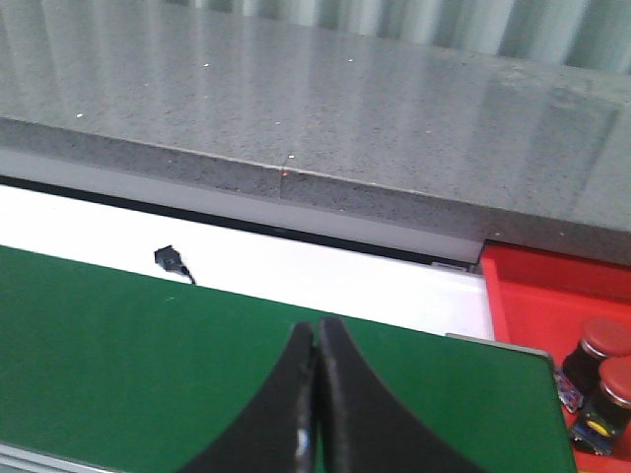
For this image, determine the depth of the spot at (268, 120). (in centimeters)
Roughly 58.9 cm.
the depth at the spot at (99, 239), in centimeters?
It's about 52.7 cm away.
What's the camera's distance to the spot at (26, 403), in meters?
That's 0.287 m.
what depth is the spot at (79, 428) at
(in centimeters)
Looks like 27.8 cm.
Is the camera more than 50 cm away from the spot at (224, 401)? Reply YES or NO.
NO
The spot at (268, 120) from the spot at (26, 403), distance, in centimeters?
Around 39.7 cm, point to point.
